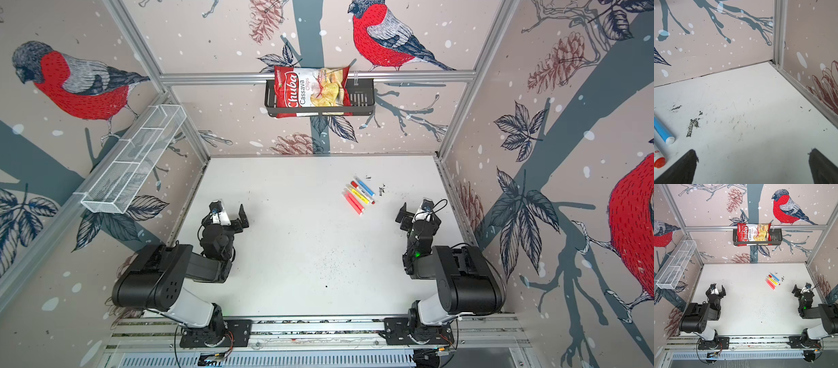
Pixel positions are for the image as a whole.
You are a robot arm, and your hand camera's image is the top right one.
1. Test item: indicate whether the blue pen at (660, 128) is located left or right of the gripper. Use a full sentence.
Horizontally, the blue pen at (660, 128) is offset from the gripper to the left.
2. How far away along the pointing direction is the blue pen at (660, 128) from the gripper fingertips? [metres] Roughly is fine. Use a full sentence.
Along the gripper's pointing direction, the blue pen at (660, 128) lies ahead of the fingertips by 0.12 m.
